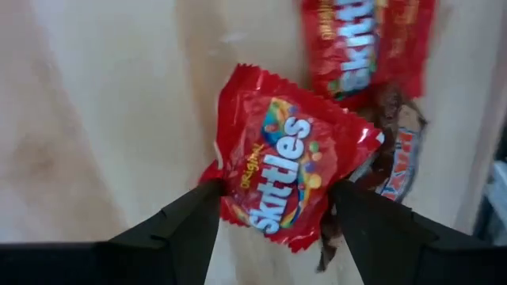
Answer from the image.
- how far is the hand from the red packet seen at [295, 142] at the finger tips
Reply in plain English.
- The distance from the fingertips to the red packet seen at [295, 142] is 2.4 cm.
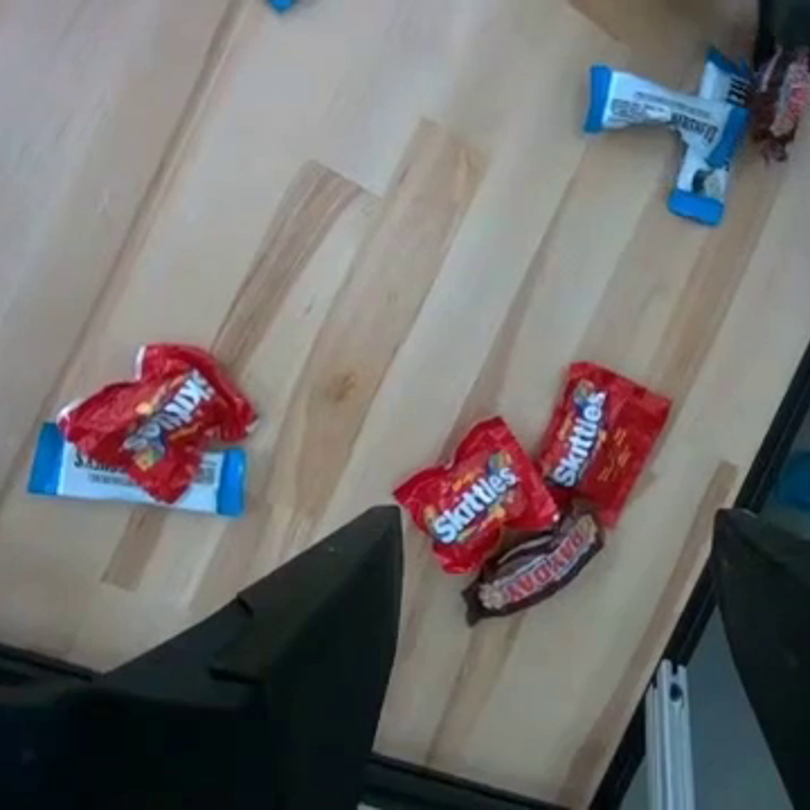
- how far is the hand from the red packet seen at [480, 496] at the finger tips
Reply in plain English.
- The distance from the fingertips to the red packet seen at [480, 496] is 27.5 cm.
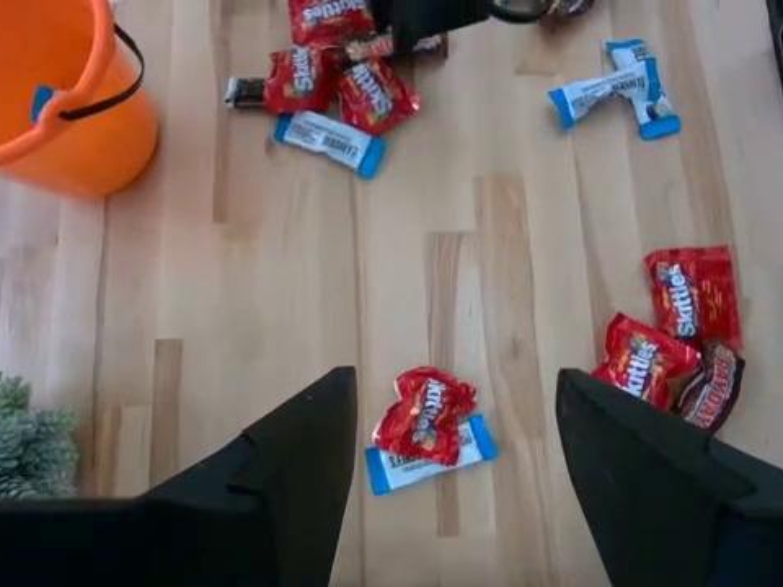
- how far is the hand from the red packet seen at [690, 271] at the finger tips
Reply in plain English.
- The distance from the fingertips to the red packet seen at [690, 271] is 37.4 cm.
